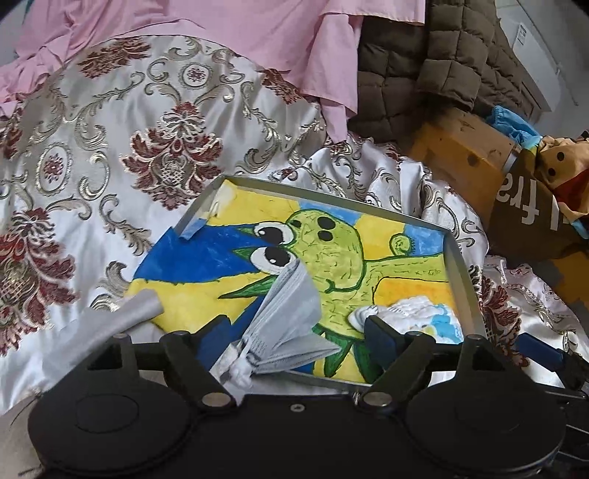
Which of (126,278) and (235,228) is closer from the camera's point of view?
(126,278)

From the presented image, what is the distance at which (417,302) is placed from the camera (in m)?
0.274

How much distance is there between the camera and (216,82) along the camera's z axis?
406mm

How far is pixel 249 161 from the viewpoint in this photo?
1.425 feet

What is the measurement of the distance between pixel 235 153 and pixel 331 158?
18.0cm

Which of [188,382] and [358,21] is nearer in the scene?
[188,382]

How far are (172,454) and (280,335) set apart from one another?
0.515 ft

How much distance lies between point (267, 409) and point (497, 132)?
0.616 meters

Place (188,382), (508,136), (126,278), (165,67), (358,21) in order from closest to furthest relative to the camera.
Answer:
(188,382) < (126,278) < (165,67) < (508,136) < (358,21)

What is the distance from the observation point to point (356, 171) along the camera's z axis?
546 millimetres

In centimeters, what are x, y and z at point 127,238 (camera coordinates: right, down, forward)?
(-20.9, -1.9, 29.2)

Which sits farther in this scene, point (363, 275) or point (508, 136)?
point (508, 136)

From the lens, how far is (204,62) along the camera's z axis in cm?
42.0

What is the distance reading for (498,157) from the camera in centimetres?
41.4

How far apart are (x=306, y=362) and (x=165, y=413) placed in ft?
0.539

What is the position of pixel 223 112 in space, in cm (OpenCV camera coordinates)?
(-12.3, -23.4, 40.1)

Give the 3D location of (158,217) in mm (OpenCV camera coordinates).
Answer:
(-187, -49, 334)

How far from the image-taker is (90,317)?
165 millimetres

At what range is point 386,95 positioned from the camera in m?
0.535

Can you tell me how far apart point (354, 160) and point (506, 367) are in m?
0.557

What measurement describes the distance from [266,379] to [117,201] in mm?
321

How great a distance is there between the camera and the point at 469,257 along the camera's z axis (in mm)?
328

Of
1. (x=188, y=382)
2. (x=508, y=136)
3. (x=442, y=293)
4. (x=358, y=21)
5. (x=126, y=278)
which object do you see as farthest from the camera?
(x=358, y=21)
